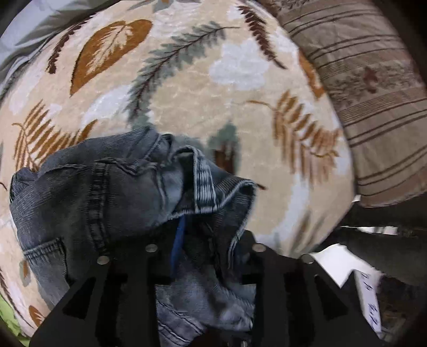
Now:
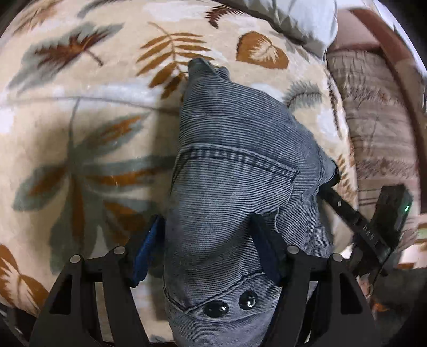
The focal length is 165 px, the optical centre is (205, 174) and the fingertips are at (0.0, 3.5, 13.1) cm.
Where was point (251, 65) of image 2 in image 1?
[88, 83]
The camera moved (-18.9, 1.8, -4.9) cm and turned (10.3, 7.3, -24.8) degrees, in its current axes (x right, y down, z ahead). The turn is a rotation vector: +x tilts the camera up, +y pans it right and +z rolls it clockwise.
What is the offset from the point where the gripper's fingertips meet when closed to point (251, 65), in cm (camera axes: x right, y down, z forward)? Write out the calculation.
In image 1: (88, 83)
Lens distortion: too large to triangulate
Estimated depth ≈ 20.6 cm
Right of the camera ≈ 7.2 cm
Down from the camera ≈ -16.9 cm
Offset = (right, down, depth) - fingertips = (7.2, -16.9, 20.6) - (0.0, 3.5, 13.1) = (7.2, -20.4, 7.5) cm
If I closed now, would that point be between the fingertips? no
